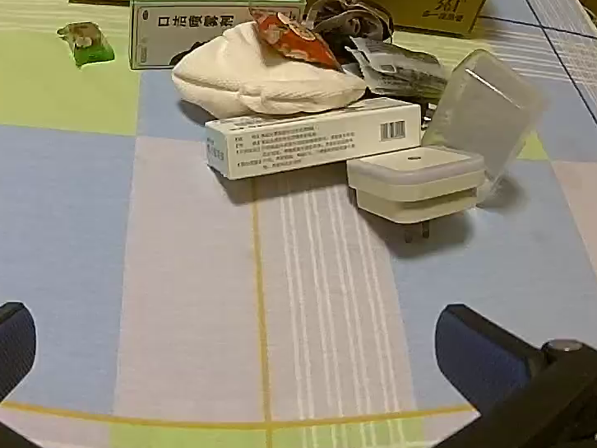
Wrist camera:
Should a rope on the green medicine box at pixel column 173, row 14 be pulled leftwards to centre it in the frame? No
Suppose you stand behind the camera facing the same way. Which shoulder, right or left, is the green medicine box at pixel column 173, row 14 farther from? Right
